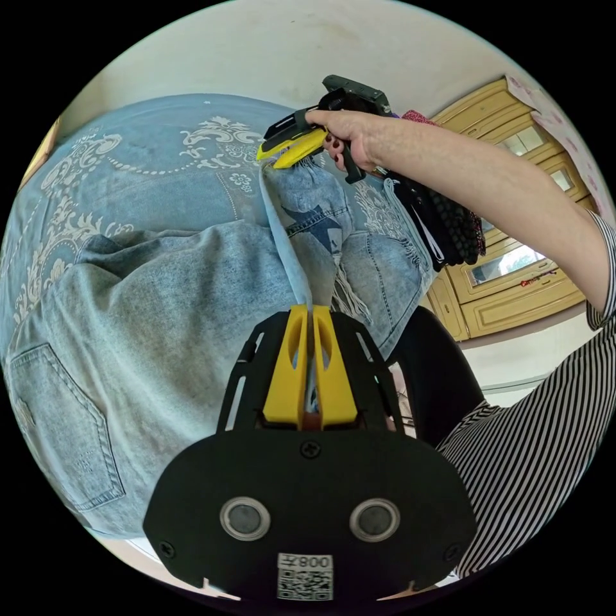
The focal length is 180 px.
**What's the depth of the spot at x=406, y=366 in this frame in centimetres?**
38.5

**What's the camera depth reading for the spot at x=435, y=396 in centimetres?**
30.6

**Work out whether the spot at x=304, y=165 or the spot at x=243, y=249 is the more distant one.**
spot at x=304, y=165

